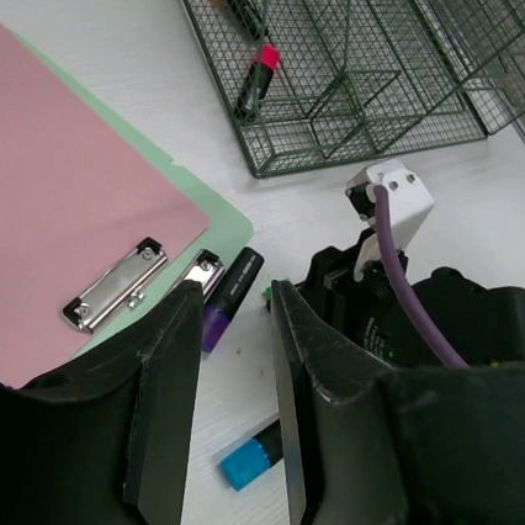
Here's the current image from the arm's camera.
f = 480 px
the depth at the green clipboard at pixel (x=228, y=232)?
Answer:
about 0.458 m
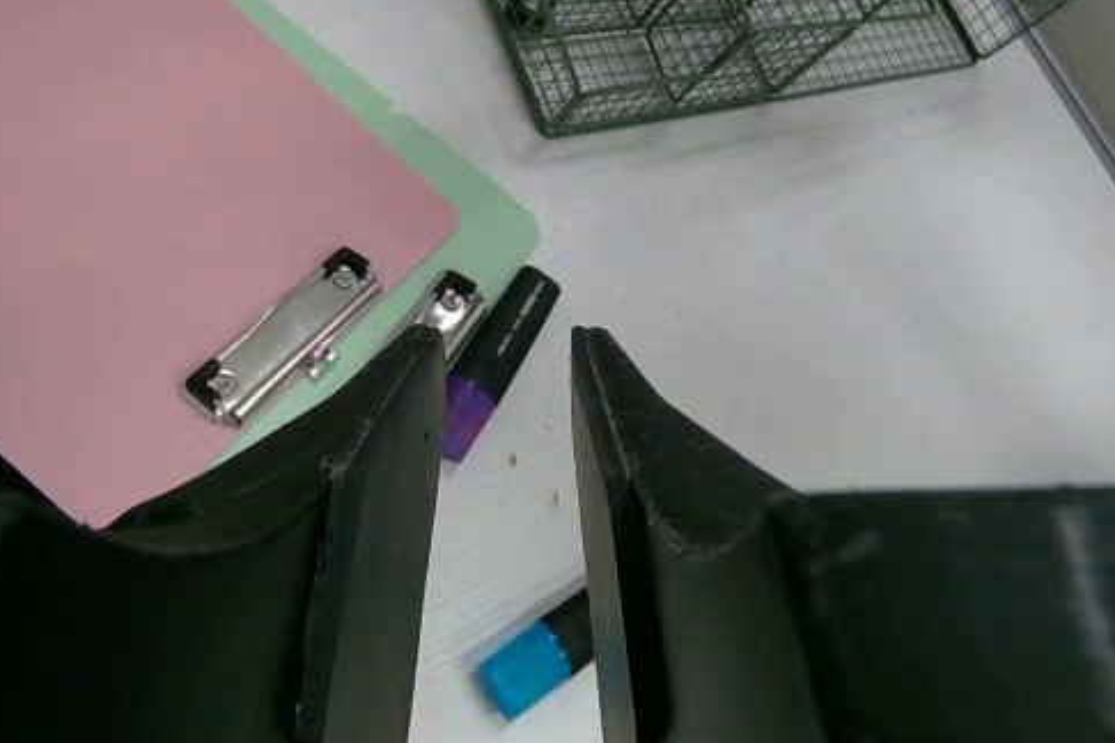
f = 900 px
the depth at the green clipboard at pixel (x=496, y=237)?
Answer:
about 0.459 m
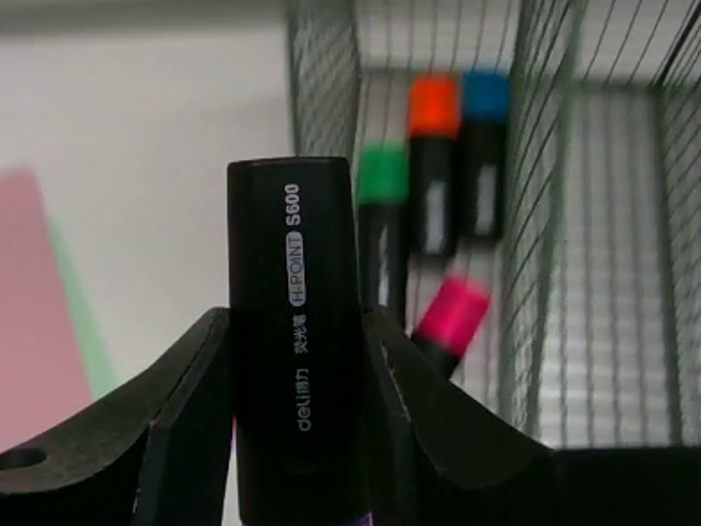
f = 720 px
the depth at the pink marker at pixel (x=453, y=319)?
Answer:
about 0.347 m
